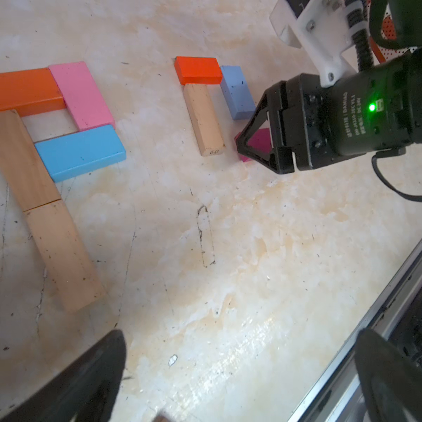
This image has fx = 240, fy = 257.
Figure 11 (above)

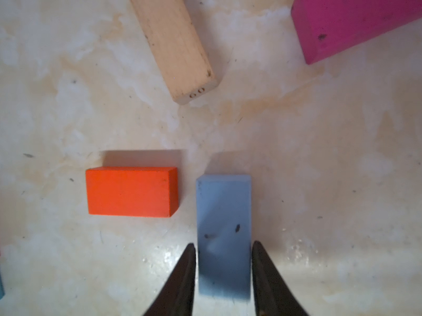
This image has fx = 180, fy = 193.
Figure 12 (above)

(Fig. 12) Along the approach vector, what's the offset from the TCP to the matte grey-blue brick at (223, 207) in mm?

7 mm

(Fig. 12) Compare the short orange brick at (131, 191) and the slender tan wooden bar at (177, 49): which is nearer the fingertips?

the short orange brick

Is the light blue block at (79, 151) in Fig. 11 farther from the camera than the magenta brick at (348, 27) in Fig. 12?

yes

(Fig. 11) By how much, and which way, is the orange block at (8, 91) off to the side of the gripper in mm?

178 mm to the left

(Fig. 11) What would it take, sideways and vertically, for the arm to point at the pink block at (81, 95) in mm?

137 mm to the left and 77 mm up

